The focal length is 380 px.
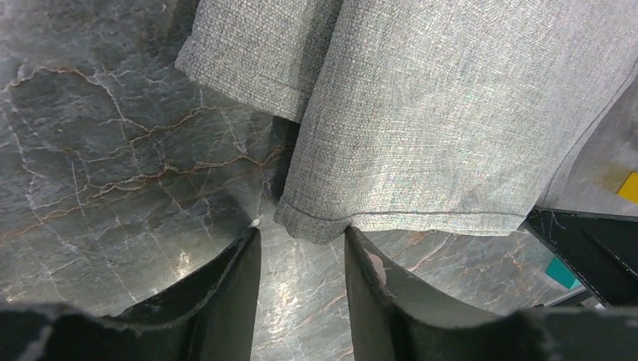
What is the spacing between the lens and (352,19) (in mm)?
120

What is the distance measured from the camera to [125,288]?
13.1 cm

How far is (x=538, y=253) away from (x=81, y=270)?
355 millimetres

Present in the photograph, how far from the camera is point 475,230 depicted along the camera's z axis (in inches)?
9.04

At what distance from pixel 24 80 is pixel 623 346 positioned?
118mm

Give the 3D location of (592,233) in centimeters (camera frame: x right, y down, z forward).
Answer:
(17.5, 3.4, 24.5)

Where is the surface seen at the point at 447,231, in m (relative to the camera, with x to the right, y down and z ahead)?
(0.073, 0.029, 0.216)

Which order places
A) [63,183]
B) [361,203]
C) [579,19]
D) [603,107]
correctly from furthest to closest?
[603,107] > [579,19] > [361,203] > [63,183]

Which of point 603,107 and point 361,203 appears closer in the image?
point 361,203

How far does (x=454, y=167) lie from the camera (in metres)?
0.192

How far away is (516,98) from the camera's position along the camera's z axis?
19.4 cm

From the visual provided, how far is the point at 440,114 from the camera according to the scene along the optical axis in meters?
0.166

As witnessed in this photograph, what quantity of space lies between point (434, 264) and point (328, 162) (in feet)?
0.477

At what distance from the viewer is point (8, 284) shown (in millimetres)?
109

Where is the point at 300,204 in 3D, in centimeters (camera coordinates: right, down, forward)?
(-0.7, 0.9, 14.2)

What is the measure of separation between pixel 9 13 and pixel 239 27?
53 millimetres

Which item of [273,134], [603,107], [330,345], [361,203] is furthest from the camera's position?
[603,107]

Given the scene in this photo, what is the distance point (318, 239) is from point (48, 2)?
11.1 centimetres

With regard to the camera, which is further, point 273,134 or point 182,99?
point 273,134

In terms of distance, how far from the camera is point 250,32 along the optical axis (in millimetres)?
109

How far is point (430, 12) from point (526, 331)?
12.7 centimetres

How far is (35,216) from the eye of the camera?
0.104m

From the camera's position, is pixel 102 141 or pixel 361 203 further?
pixel 361 203
